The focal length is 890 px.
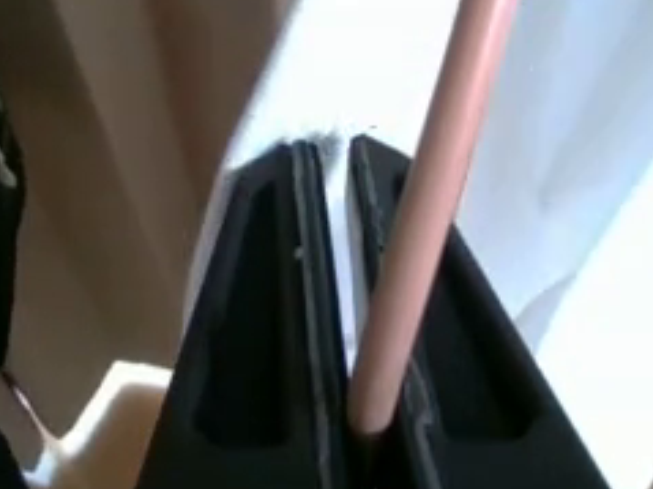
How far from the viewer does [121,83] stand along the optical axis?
862 millimetres

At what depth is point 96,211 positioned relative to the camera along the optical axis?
38.68 inches

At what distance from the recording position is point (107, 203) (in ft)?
3.214

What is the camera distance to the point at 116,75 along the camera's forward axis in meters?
0.848

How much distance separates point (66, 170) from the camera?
90.7 cm

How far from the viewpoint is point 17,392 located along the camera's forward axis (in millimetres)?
1131

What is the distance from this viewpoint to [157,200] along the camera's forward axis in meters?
1.025

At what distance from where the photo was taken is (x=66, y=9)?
75.9 cm

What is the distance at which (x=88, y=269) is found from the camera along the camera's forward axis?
3.443 ft
